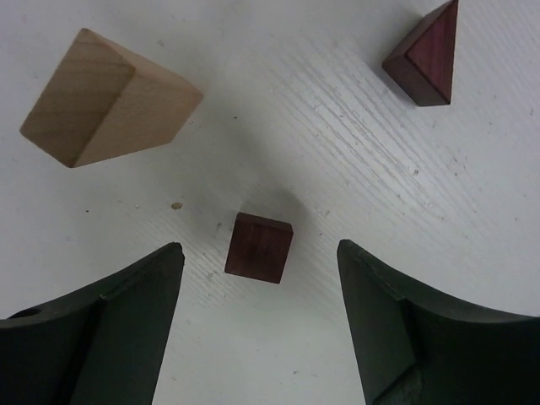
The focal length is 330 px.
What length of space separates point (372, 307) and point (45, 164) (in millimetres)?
168

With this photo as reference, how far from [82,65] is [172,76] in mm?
53

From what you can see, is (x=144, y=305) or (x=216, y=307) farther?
(x=216, y=307)

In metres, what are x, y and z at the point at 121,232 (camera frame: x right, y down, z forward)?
(-0.080, 0.015, 0.177)

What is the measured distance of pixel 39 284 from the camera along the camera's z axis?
0.184 metres

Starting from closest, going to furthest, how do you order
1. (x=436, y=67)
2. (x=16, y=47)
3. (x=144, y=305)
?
(x=144, y=305), (x=436, y=67), (x=16, y=47)

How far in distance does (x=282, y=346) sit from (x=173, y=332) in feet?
0.212

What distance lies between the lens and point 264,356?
19.9cm

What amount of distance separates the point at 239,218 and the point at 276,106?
5.8 cm

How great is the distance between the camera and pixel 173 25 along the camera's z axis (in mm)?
153

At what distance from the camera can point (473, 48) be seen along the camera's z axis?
0.158 m

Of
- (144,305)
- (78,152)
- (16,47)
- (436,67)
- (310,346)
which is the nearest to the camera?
(78,152)

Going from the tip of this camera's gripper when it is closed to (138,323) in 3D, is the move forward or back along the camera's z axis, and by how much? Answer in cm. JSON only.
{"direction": "back", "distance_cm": 4.8}

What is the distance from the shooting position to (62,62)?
0.075 metres

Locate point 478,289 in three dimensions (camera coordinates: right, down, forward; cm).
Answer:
(12.0, 4.9, 19.1)

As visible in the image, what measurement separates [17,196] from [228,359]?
0.147 meters

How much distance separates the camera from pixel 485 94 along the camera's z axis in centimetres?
16.3

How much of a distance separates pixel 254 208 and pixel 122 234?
2.83 inches

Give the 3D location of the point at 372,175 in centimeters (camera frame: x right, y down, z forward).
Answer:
(5.2, -1.5, 17.2)

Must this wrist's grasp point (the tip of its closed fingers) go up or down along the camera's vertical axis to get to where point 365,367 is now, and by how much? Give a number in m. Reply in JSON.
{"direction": "down", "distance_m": 0.034}

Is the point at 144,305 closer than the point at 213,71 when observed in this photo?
Yes

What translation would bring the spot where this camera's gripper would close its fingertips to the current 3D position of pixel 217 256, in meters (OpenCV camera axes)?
(-0.024, 0.009, 0.033)

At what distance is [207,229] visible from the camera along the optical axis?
178 mm

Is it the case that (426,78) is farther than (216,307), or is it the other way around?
(216,307)

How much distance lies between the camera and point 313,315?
7.59 inches

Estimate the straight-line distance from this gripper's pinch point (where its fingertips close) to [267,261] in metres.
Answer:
0.022

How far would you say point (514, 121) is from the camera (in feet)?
0.548
